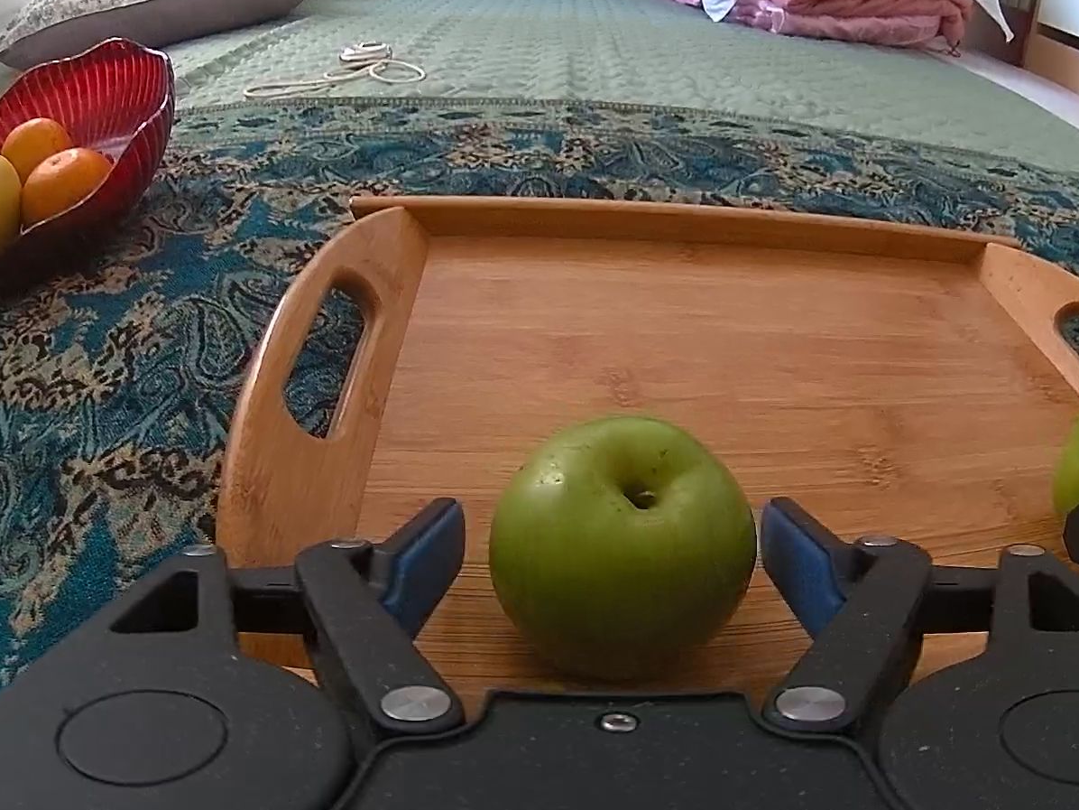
[INFO] the green apple seen at x=622, y=535 width across: 54 millimeters.
[INFO] the red bowl range from camera: 362 millimeters.
